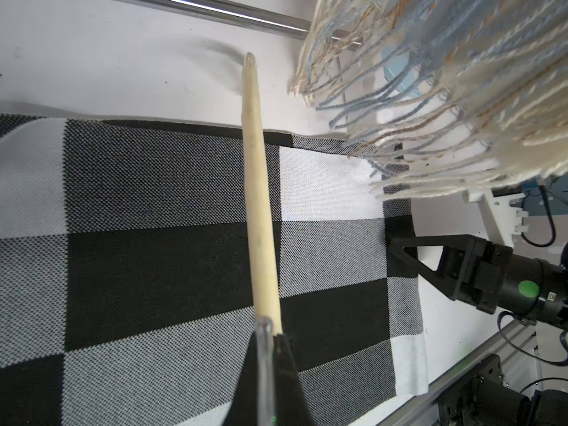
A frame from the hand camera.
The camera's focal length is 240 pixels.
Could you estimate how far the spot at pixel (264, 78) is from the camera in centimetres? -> 25.2 centimeters or so.
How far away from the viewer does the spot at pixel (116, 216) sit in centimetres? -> That's 17.0 centimeters.
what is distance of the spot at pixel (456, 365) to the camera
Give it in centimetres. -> That's 42.8 centimeters.
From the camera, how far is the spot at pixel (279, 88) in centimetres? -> Looks like 26.2 centimeters.
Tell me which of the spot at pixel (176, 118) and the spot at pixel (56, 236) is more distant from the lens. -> The spot at pixel (176, 118) sits farther back.
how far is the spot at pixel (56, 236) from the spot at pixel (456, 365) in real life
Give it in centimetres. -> Just about 56.9 centimeters.
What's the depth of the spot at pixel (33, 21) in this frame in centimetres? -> The spot at pixel (33, 21) sits about 15.5 centimeters away.
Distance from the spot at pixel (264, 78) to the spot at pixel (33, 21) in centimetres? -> Looks like 18.4 centimeters.
